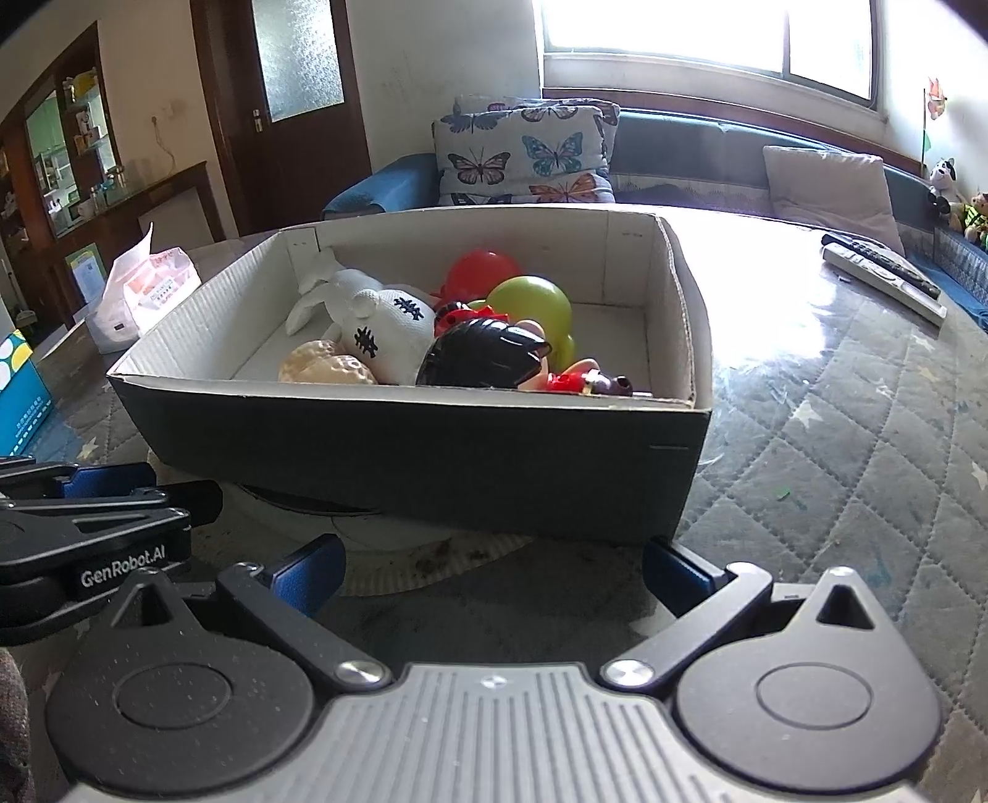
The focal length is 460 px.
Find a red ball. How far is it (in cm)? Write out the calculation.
Pixel: (482, 271)
Endpoints: (441, 299), (505, 255)
Span in pixels = sqrt((505 - 441)^2 + (299 - 255)^2) = 78 px
Physical span ≈ 4.7 cm
Depth = focal length * physical span / span in pixels = 460 * 4.7 / 78 = 27.7 cm
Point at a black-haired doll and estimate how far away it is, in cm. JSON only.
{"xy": [488, 359], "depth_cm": 16.7}
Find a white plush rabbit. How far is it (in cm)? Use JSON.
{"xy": [382, 320], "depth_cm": 22.4}
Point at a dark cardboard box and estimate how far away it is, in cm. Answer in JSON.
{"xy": [409, 458], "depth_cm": 15.8}
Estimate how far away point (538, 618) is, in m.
0.155
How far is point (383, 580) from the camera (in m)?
0.172
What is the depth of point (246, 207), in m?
2.023
